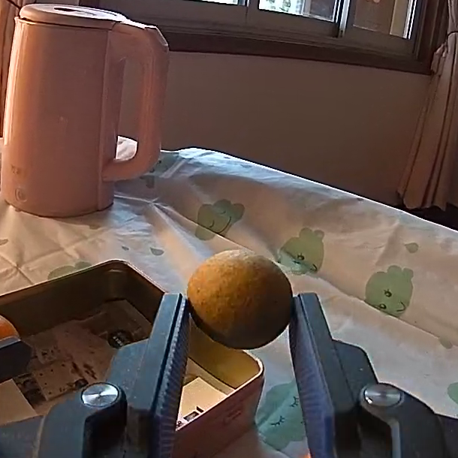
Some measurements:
- Report the depth value at the small round brown fruit at pixel (x=239, y=294). (Unit: millimetres) Just the number.
= 108
- To pick up the small round brown fruit at pixel (x=239, y=294), how wide is it across? (Unit: millimetres) Just the number.
= 25
